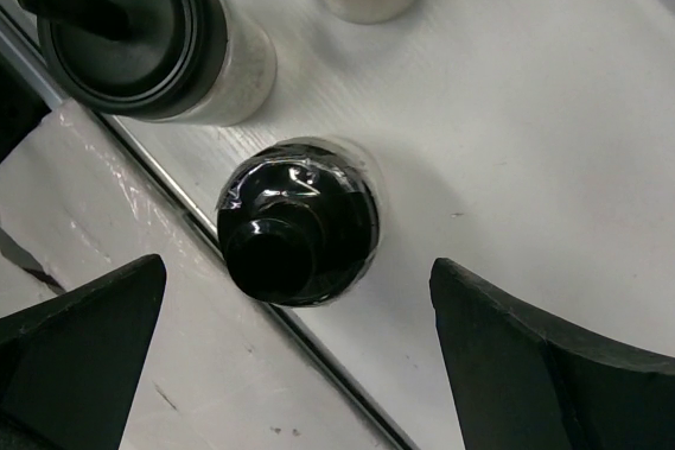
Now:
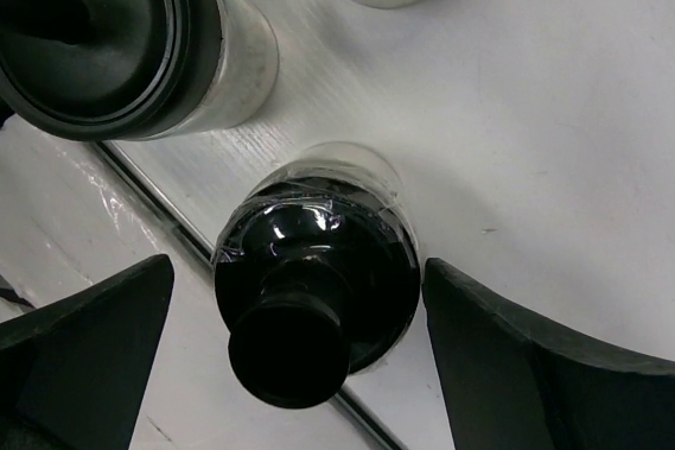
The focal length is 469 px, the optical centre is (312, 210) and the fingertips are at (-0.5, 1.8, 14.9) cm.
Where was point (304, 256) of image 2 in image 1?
[287, 200]
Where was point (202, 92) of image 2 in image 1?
[210, 82]
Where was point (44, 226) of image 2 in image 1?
[71, 210]
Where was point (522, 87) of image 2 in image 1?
[484, 89]
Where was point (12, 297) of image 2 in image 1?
[40, 273]
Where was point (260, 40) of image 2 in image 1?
[260, 49]
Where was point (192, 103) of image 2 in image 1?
[202, 91]
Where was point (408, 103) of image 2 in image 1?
[386, 104]
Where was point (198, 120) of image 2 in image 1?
[206, 108]
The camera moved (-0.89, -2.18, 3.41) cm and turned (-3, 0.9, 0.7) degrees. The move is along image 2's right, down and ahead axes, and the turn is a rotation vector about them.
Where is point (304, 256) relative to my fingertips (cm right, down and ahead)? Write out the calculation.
Same point in image 1: (287, 200)
Lens distortion: small
With the camera's turn undone = (287, 200) rotated by (3, -0.9, -0.7) degrees = (279, 176)
Disparity in y = 176 − 256 = -80 px
Pixels from centre = 176 − 210 = -34 px
Depth = (focal length × move down − pixels from centre × move ahead) ÷ disparity = (469 × (-2.18) − (-34) × 3.41) ÷ (-80) = (-1022.42 − (-115.94)) ÷ (-80) = -906.48 ÷ (-80) = 11.3 cm
Right of the camera = (x − centre x) × depth ÷ focal length = (304 − 312) × 11.3 ÷ 469 = -0.2 cm
Down from the camera = (y − centre y) × depth ÷ focal length = (256 − 210) × 11.3 ÷ 469 = 1.1 cm
Offset = (right, down, depth) − fingertips = (-0.2, 1.1, 11.3) − (-0.5, 1.8, 14.9) = (0.3, -0.7, -3.6) cm
If I closed now, would that point be between the fingertips? no
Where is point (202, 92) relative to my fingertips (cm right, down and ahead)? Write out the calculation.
Same point in image 1: (210, 82)
Lens distortion: small
With the camera's turn undone = (210, 82) rotated by (3, -0.9, -0.7) degrees = (199, 56)
Disparity in y = 56 − 92 = -36 px
Pixels from centre = 56 − 210 = -154 px
Depth = (focal length × move down − pixels from centre × move ahead) ÷ disparity = (469 × (-2.18) − (-154) × 3.41) ÷ (-36) = (-1022.42 − (-525.14)) ÷ (-36) = -497.28 ÷ (-36) = 13.8 cm
Right of the camera = (x − centre x) × depth ÷ focal length = (202 − 312) × 13.8 ÷ 469 = -3.2 cm
Down from the camera = (y − centre y) × depth ÷ focal length = (92 − 210) × 13.8 ÷ 469 = -3.5 cm
Offset = (right, down, depth) − fingertips = (-3.2, -3.5, 13.8) − (-0.5, 1.8, 14.9) = (-2.7, -5.3, -1.1) cm
If I closed now, would that point be between the fingertips? no
